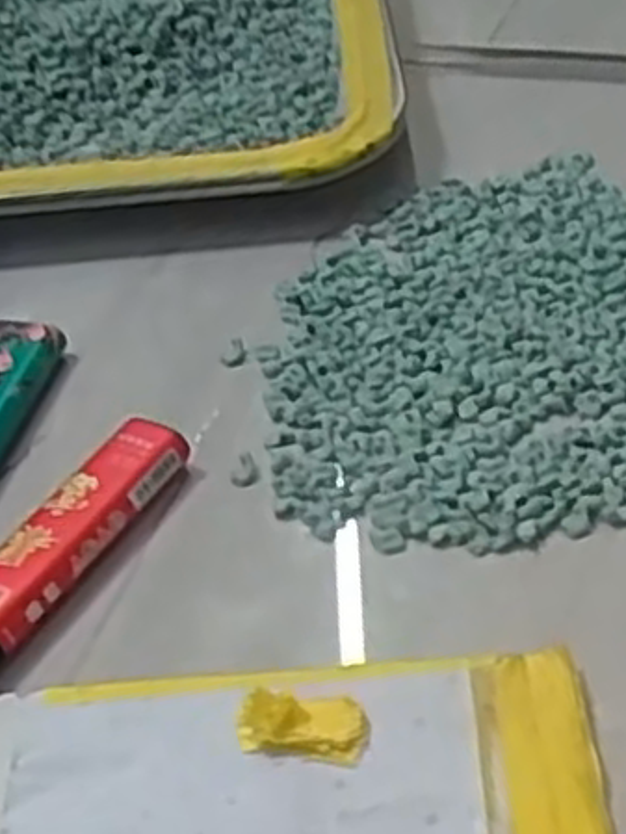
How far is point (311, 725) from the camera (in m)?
0.24
